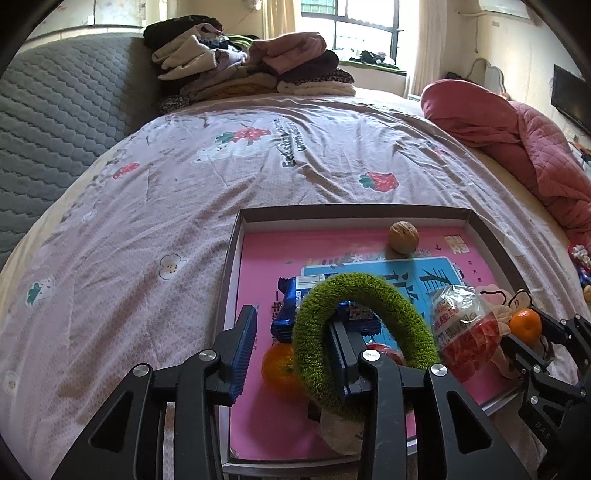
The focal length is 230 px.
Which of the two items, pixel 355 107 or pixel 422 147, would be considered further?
pixel 355 107

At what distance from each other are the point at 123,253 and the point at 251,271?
16.1 cm

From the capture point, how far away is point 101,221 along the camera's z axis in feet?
0.833

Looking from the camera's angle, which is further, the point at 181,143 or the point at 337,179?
the point at 181,143

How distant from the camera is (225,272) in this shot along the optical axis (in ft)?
0.573

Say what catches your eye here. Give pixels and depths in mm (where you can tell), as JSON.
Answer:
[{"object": "green hair tie", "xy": [364, 339]}, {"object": "walnut", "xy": [403, 236], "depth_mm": 206}]

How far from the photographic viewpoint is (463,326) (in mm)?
116

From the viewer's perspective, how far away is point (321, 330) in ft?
0.329

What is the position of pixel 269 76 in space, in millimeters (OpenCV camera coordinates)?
(-109, -845, 850)

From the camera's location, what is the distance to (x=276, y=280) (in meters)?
0.200

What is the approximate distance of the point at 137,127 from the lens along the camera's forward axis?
69.1 centimetres

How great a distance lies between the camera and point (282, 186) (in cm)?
30.3

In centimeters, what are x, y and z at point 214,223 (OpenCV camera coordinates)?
(-8.7, -3.3, 24.6)

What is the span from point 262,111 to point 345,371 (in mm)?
667

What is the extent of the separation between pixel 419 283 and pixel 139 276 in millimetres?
273

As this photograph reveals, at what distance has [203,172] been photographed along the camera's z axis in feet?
1.068

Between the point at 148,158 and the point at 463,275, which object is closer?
the point at 463,275

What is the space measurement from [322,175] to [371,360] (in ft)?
0.945
